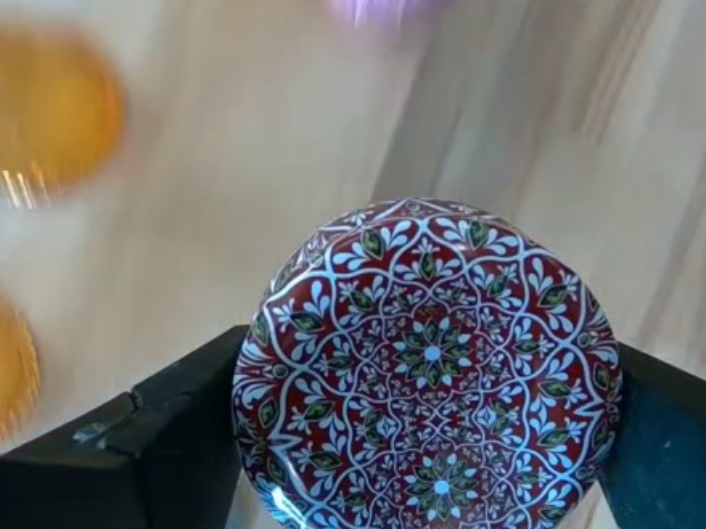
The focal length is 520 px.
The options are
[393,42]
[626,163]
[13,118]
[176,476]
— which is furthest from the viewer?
[626,163]

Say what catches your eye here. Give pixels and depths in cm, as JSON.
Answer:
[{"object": "short round holder", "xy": [430, 372], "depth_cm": 8.0}]

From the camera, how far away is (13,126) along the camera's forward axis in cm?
17.9

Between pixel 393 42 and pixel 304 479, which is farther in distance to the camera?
pixel 393 42

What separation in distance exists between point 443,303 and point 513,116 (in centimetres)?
20.3

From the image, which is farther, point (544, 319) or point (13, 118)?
point (13, 118)

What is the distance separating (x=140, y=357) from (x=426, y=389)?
16.1cm

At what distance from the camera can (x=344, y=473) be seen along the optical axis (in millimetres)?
82

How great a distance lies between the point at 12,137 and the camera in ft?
0.588

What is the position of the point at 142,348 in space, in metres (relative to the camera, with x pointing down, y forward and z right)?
(0.033, 0.208, -0.084)

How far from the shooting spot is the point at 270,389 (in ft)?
0.262

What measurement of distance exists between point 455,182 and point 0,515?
0.768 feet

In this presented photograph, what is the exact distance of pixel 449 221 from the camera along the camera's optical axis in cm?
7.7

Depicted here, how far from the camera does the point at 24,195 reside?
20.8 centimetres

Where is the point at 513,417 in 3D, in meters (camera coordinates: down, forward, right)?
(0.024, 0.081, 0.025)

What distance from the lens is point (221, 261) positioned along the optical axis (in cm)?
20.9

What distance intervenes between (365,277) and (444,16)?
0.725ft

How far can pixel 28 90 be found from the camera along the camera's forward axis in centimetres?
18.2
